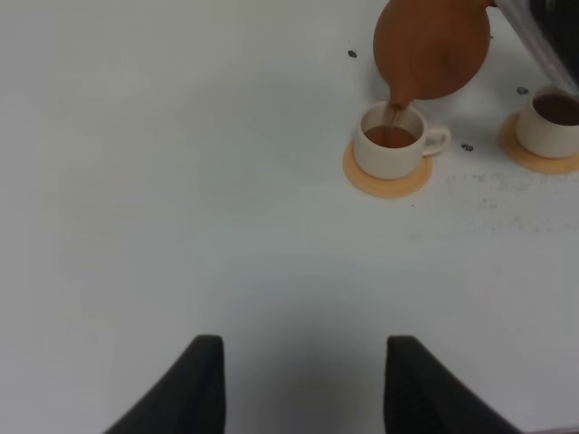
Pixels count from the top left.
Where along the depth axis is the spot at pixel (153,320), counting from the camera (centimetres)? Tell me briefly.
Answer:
The spot at pixel (153,320) sits 38.9 centimetres from the camera.
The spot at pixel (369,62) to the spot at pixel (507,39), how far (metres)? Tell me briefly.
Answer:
Between the spot at pixel (369,62) and the spot at pixel (507,39), the distance is 0.135 metres.
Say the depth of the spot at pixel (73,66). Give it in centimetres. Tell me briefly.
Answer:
From where the picture was taken, the spot at pixel (73,66) is about 52.2 centimetres away.
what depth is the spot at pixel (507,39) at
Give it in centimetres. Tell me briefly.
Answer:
The z-distance from the camera to the spot at pixel (507,39) is 52.8 centimetres.
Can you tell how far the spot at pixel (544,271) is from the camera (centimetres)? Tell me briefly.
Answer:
The spot at pixel (544,271) appears at a camera distance of 40.7 centimetres.
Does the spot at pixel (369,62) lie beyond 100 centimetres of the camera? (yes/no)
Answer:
no
